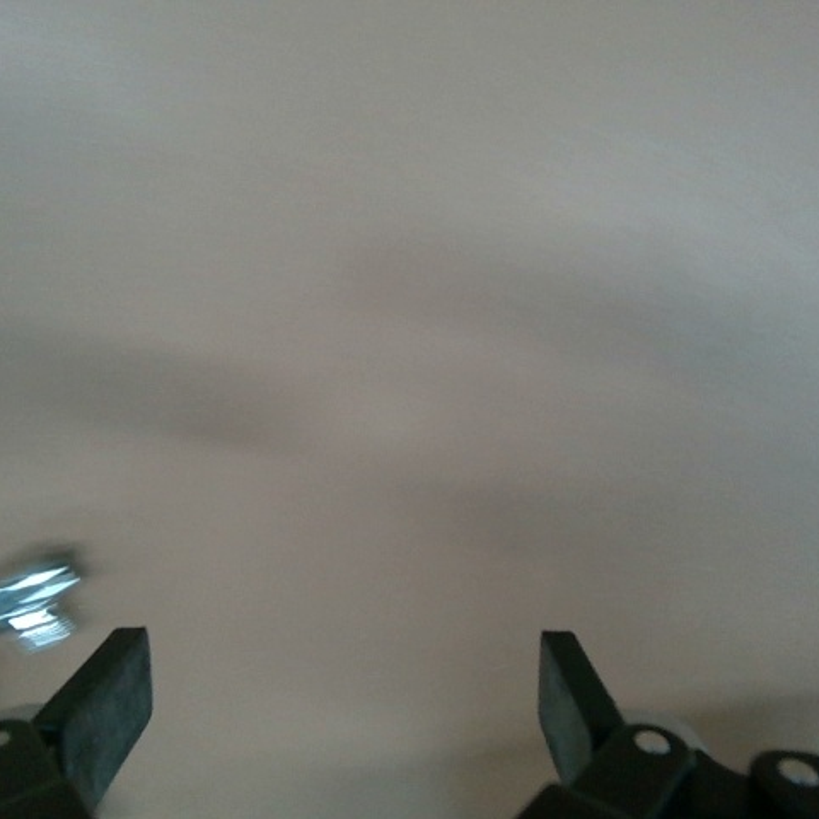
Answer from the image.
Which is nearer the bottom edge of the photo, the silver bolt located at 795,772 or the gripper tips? the silver bolt located at 795,772
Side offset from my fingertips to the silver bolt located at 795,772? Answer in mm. right: 70
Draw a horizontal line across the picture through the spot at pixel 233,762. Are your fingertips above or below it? above
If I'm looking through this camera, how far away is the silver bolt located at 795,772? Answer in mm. 95
